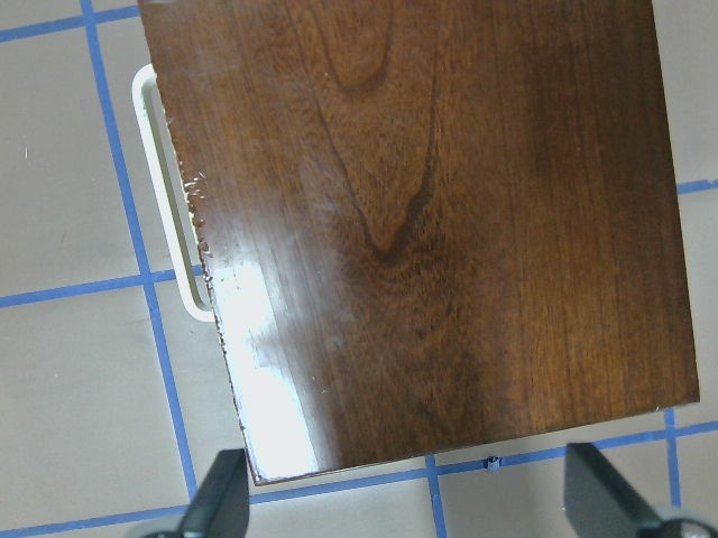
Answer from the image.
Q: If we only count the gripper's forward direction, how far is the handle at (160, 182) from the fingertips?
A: 18.6 cm.
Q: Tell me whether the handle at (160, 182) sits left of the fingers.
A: Yes.
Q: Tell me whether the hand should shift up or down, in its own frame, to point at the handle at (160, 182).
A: Up.
